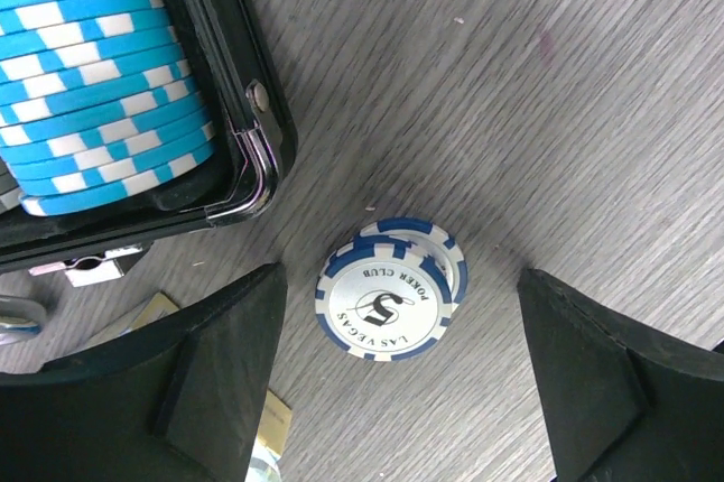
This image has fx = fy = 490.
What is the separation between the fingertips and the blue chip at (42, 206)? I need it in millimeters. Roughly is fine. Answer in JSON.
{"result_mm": 91}

